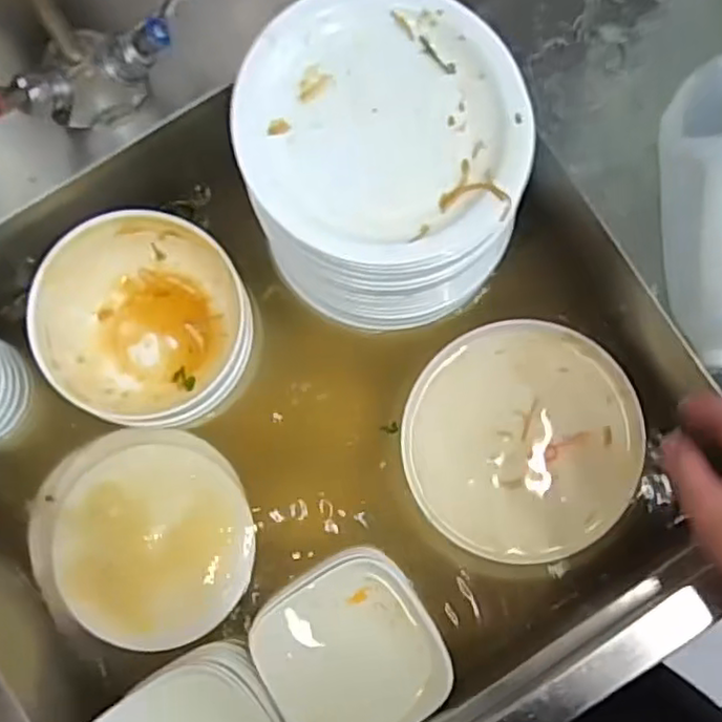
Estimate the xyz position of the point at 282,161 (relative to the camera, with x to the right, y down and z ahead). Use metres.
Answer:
(-0.059, -0.151, 0.582)

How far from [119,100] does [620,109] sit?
0.449 meters

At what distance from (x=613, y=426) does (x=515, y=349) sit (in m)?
0.123

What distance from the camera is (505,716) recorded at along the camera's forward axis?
0.468 metres

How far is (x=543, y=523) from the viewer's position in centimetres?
65.3

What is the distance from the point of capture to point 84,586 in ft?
2.118

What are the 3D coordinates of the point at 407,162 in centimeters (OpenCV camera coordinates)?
(4.0, -15.4, 59.1)

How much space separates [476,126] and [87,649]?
1.900 ft

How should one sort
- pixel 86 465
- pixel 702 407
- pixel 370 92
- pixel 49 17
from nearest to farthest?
pixel 702 407 → pixel 49 17 → pixel 370 92 → pixel 86 465

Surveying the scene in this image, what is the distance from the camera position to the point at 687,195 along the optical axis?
58.4cm

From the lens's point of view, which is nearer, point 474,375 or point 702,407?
point 702,407

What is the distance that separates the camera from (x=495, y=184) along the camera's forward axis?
0.565m

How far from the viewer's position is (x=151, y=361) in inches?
27.28

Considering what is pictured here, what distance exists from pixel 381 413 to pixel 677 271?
304mm

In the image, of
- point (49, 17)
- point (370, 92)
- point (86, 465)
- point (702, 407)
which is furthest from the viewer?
point (86, 465)

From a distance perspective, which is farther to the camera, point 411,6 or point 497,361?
point 497,361

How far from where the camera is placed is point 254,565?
0.638 m

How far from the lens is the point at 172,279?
0.704 m

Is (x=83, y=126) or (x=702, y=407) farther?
(x=83, y=126)

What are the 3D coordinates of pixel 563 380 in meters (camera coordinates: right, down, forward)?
(0.203, 0.023, 0.683)

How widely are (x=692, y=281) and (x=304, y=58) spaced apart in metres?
0.368

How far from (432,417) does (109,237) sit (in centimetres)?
34.1

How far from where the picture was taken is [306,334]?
0.713 meters
